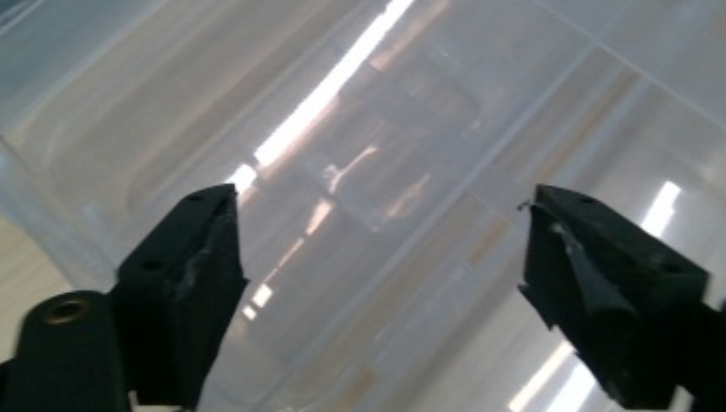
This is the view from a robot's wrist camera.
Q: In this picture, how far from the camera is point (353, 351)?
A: Roughly 25.7cm
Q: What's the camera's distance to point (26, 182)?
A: Roughly 28.0cm
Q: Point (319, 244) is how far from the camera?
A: Roughly 27.3cm
